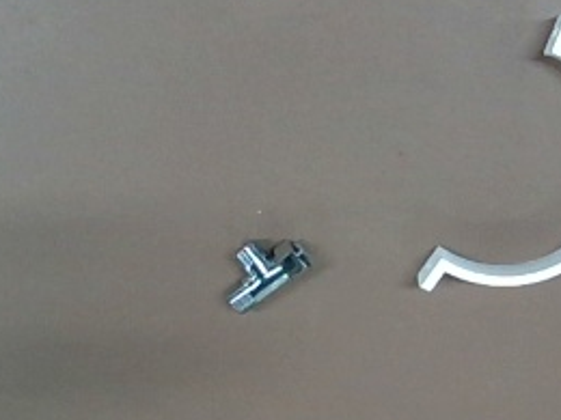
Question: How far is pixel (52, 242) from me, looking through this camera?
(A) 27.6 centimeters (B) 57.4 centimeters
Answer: B

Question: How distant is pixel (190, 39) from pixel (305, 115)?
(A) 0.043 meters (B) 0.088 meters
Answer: B

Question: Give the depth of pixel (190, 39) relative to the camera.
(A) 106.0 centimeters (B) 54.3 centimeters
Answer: B

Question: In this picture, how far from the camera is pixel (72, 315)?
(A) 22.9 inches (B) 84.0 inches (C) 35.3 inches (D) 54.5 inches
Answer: A

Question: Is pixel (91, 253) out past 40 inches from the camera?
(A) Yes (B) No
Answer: B

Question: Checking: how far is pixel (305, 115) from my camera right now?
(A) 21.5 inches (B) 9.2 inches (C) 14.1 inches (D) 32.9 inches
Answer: A

